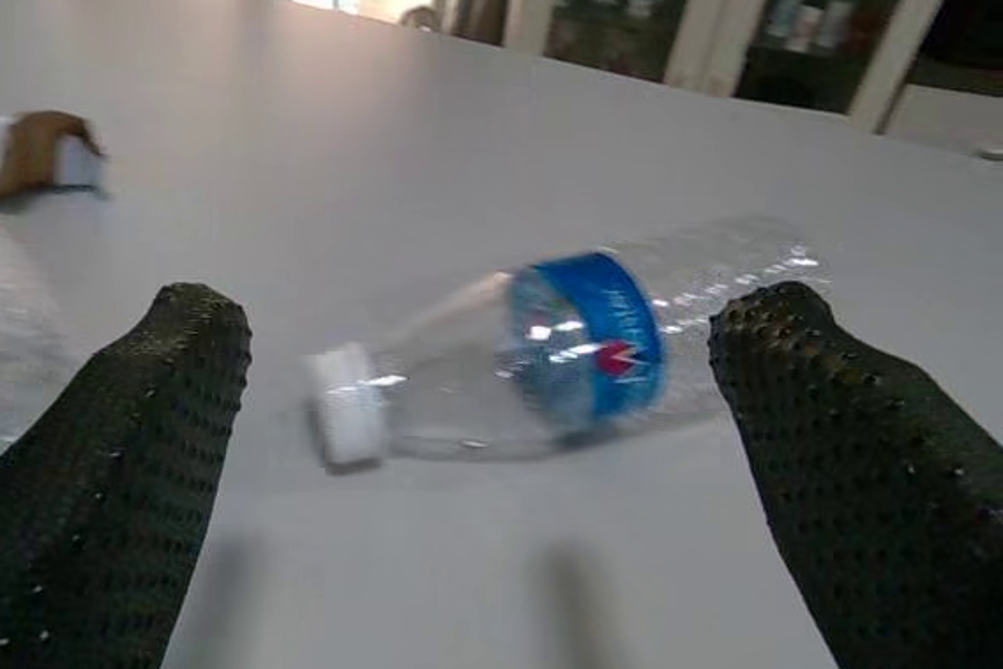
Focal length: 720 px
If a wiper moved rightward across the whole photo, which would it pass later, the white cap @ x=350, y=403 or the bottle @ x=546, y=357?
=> the bottle
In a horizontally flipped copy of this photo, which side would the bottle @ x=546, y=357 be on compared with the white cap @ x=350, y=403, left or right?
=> left
